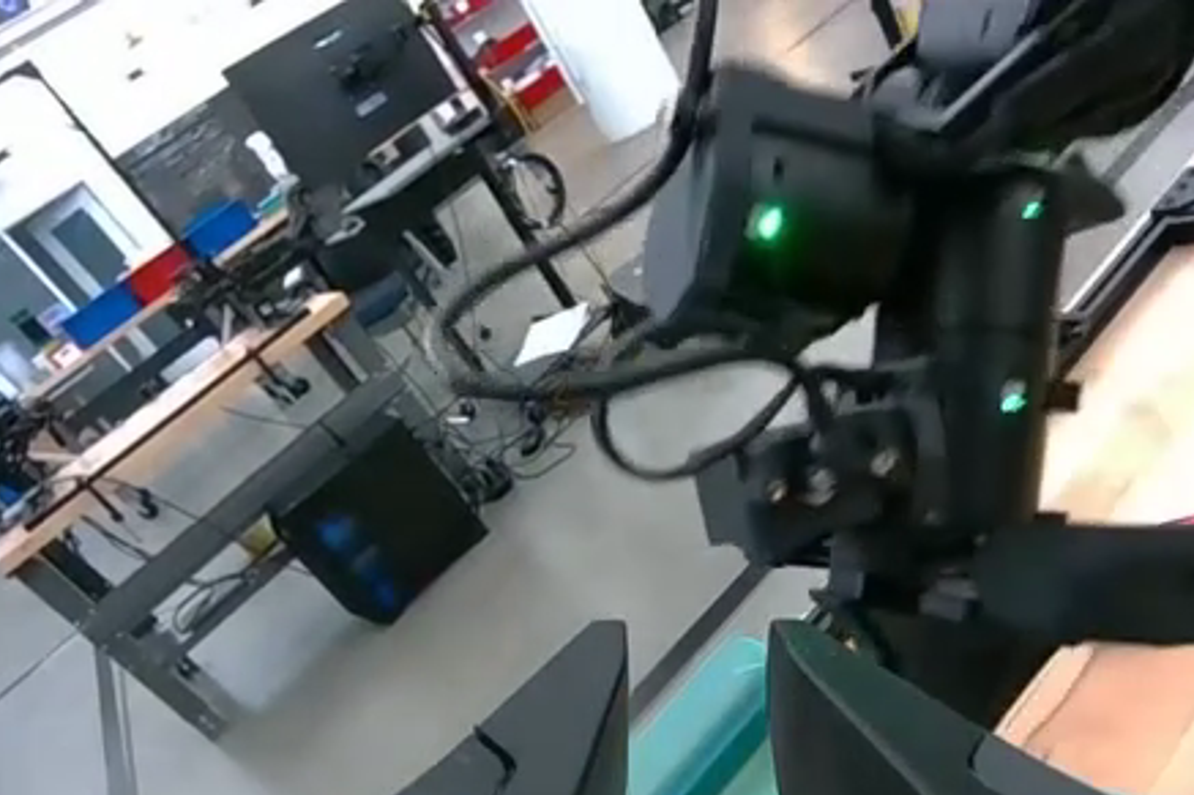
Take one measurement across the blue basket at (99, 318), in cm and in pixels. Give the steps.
Physical size ≈ 37.0 cm
Edges: (71, 338), (131, 295)
Apparent size = sqrt((131 - 71)^2 + (338 - 295)^2) = 74 px
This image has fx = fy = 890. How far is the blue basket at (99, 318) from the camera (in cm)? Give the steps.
Depth = focal length * physical size / apparent size = 890 * 37.0 / 74 = 445.0 cm
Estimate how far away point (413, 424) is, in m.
2.906
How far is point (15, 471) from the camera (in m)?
2.739
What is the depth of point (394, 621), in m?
2.809
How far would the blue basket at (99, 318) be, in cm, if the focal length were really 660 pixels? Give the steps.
Depth = focal length * physical size / apparent size = 660 * 37.0 / 74 = 330.0 cm
